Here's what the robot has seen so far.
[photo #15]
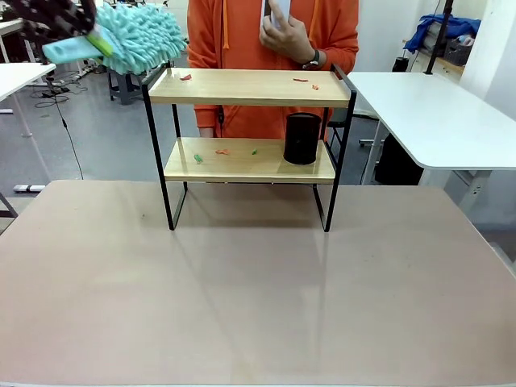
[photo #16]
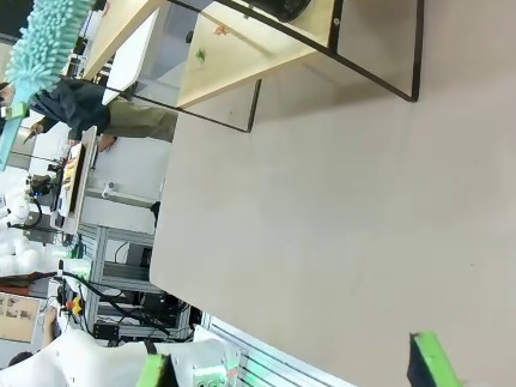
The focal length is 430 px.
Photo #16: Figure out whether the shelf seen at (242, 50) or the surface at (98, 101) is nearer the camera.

Between the surface at (98, 101) and the shelf seen at (242, 50), the one more in the foreground is the shelf seen at (242, 50).

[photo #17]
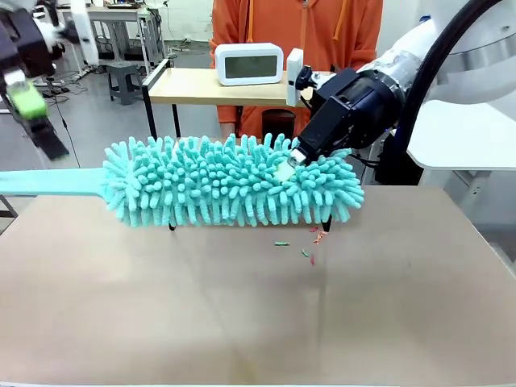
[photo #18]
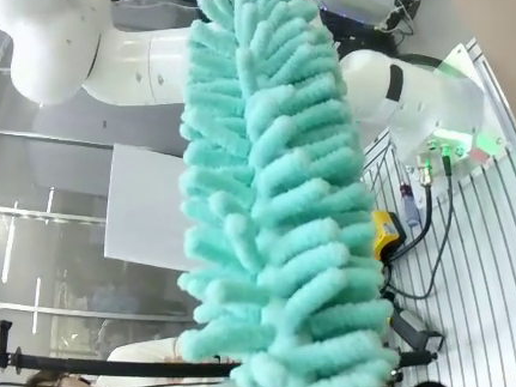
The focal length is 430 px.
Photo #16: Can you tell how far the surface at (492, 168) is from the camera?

The surface at (492, 168) sits 417 mm from the camera.

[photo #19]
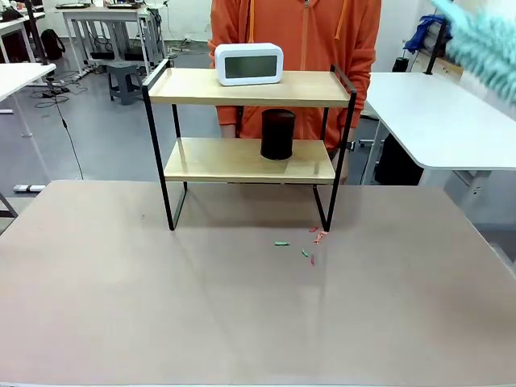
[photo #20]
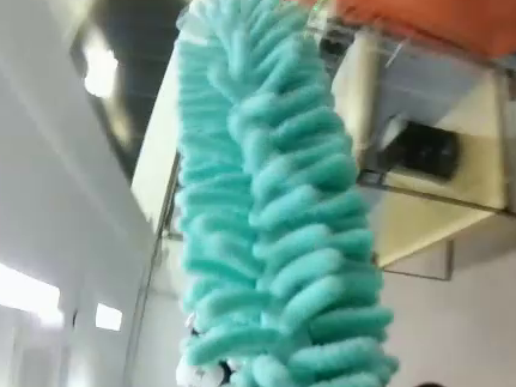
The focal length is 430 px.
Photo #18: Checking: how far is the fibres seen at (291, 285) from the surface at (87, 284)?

In the real scene, the fibres seen at (291, 285) and the surface at (87, 284) are separated by 2564 mm, point to point.

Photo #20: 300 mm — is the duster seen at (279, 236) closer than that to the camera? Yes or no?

Yes

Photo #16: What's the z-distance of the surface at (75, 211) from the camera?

The z-distance from the camera to the surface at (75, 211) is 2147 mm.

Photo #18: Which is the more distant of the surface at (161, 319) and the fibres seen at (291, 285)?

Between the fibres seen at (291, 285) and the surface at (161, 319), the one that lies farther from the camera is the surface at (161, 319).

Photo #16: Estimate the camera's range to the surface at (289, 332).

From where the picture was taken, the surface at (289, 332) is about 634 mm away.

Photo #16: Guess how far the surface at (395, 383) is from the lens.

The surface at (395, 383) lies at roughly 456 mm from the camera.

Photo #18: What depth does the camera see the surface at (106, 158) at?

The surface at (106, 158) has a depth from the camera of 2995 mm.

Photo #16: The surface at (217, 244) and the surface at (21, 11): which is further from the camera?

Between the surface at (217, 244) and the surface at (21, 11), the more distant from the lens is the surface at (21, 11).

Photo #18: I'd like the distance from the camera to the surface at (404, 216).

The surface at (404, 216) is at a depth of 825 mm.

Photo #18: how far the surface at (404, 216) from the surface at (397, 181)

The straight-line distance between the surface at (404, 216) and the surface at (397, 181) is 84 mm.

